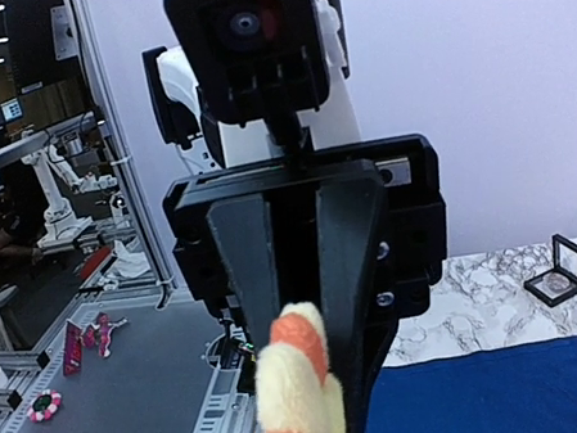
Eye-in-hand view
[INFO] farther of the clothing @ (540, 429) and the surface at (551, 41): the surface at (551, 41)
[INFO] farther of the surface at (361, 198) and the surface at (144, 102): the surface at (144, 102)
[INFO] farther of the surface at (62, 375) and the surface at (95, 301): the surface at (95, 301)
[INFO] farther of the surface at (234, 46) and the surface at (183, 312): the surface at (183, 312)
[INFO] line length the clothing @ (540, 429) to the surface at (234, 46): 48.4 centimeters
